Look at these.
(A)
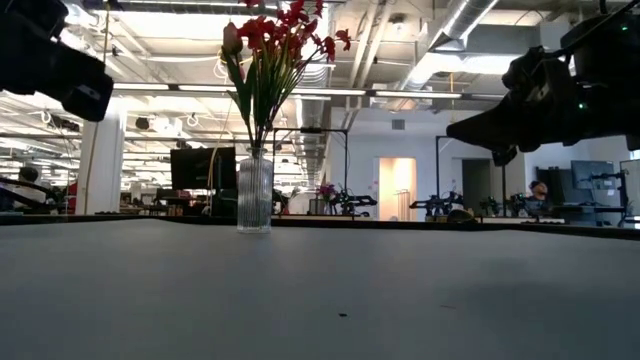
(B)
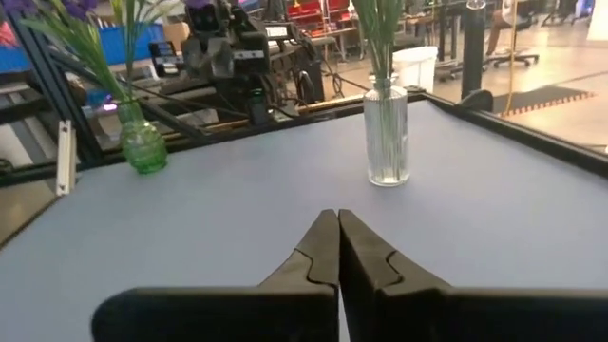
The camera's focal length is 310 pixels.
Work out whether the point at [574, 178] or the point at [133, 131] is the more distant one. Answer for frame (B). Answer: the point at [133, 131]
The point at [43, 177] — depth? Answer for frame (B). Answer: 62.7 cm
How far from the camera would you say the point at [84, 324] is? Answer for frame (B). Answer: 26.9 cm
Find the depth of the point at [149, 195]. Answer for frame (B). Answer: 48.4 cm
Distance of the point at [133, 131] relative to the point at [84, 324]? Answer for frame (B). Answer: 35.7 cm
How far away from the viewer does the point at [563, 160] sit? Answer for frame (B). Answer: 37.7 cm
